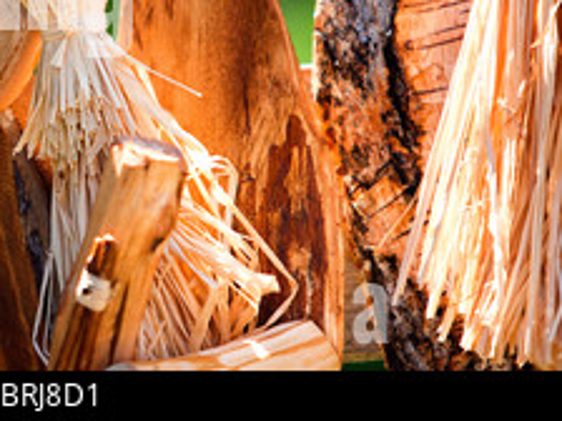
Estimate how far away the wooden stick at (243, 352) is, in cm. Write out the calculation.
Opposite edges: (108, 368), (340, 368)
Physical size: about 5.9 cm
Size in the image = 340 - 108 = 232 px
Focal length: about 3190 px
Depth = focal length * physical size / size in the image = 3190 * 5.9 / 232 = 81.1 cm
